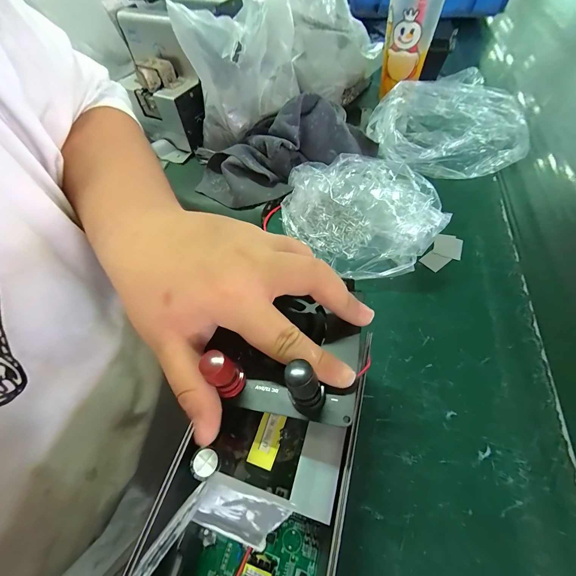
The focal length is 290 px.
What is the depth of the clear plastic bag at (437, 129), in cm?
37.5
